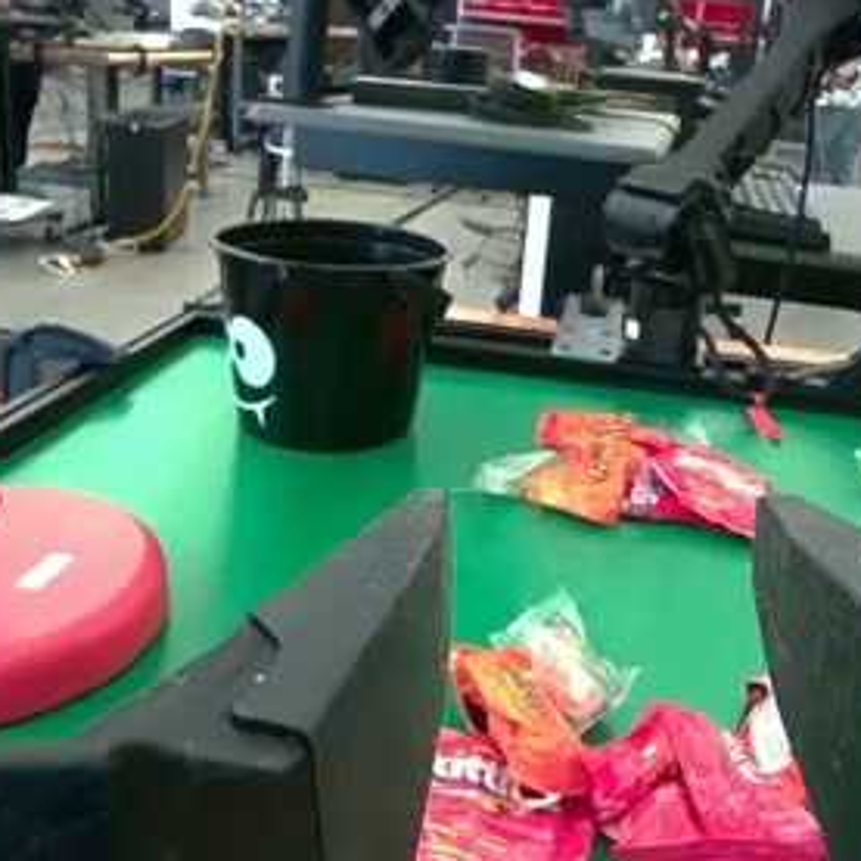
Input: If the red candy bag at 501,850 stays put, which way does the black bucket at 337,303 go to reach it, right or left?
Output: right
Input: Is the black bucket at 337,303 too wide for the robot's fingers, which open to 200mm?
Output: No
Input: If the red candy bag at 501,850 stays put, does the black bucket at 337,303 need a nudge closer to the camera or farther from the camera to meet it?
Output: closer
